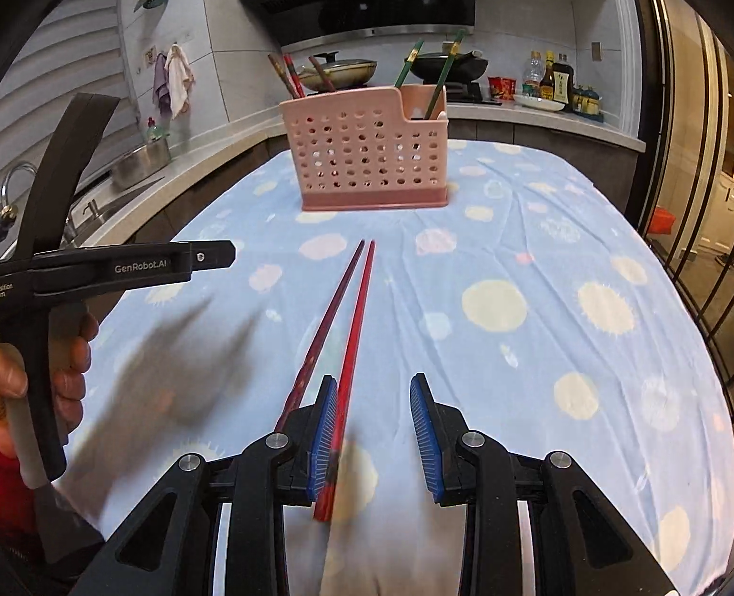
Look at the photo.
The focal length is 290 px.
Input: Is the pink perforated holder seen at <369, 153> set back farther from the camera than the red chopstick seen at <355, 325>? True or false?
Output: True.
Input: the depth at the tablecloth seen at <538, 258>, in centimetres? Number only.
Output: 24
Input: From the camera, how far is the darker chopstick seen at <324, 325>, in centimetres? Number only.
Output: 21
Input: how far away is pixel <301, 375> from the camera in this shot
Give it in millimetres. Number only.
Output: 182
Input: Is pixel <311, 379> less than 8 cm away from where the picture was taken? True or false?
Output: False.
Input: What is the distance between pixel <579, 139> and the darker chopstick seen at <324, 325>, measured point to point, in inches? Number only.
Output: 39
